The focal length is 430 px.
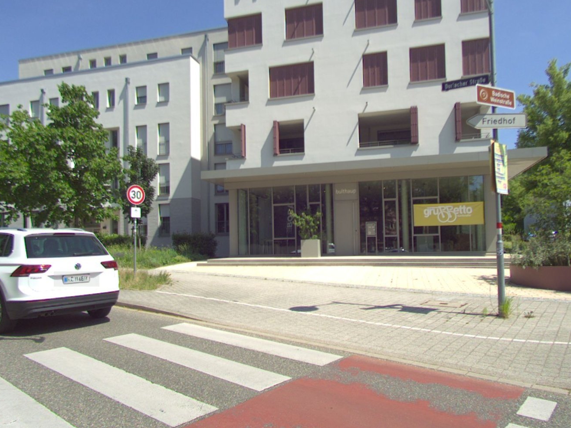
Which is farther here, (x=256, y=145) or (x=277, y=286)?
(x=256, y=145)

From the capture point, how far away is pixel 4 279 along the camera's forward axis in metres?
6.27

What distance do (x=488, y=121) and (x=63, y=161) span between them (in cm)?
1368

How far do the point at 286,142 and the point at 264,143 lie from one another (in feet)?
10.9

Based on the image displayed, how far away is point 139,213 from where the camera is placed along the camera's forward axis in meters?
24.7

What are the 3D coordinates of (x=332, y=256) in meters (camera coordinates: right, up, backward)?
(2.29, -2.03, -20.99)

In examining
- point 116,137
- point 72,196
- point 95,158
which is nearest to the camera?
point 72,196

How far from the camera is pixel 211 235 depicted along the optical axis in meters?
26.2

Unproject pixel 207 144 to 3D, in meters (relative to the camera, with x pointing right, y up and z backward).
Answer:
(-5.74, 4.96, -31.82)

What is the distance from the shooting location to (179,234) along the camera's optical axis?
3038 centimetres

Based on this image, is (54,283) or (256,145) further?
(256,145)

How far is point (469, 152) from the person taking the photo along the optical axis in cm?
1968

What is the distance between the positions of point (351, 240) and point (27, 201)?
13.6 meters

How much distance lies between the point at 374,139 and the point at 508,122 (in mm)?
16466

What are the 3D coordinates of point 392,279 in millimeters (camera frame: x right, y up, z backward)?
(3334, -1973, -13454)

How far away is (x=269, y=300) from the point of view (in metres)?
9.75

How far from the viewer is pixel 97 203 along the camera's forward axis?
614 inches

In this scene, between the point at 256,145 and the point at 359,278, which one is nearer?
the point at 359,278

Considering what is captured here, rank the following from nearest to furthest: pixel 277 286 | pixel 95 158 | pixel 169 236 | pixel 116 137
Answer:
pixel 277 286, pixel 95 158, pixel 169 236, pixel 116 137

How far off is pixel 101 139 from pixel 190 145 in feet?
46.4

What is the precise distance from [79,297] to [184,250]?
19833mm

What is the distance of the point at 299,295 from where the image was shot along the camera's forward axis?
10425 millimetres

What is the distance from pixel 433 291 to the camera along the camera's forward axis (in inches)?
425
